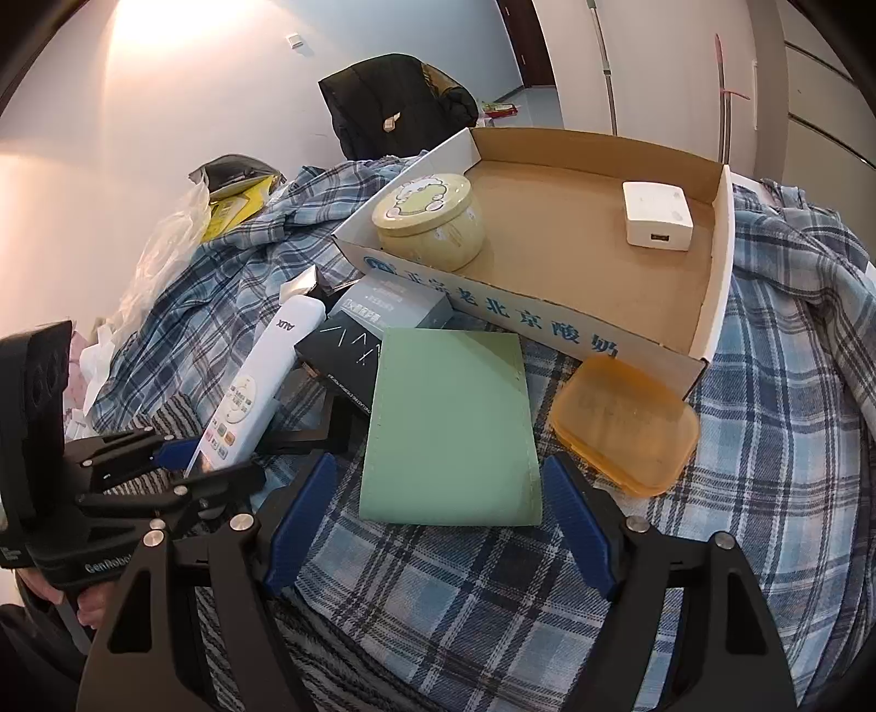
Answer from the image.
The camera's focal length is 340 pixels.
### Which is farther out, the orange container or the cardboard box at <558, 275>?
The cardboard box

### Hey, how wide's the green card?
0.067m

### Depth of the green card from the viewer?
0.128m

